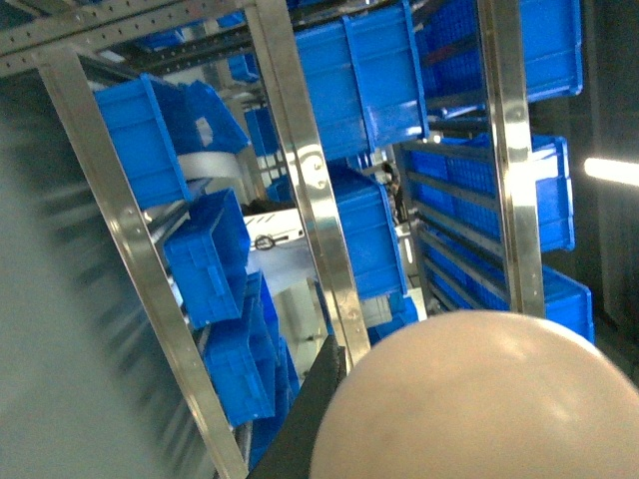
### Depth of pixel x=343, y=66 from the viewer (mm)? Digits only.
1042

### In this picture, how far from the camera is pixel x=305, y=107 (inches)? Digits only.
39.6

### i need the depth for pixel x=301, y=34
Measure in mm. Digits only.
1016

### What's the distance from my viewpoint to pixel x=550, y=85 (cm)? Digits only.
115.9

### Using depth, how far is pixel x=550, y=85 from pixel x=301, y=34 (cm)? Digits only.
72.9

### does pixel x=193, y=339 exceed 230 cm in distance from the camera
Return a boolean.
False

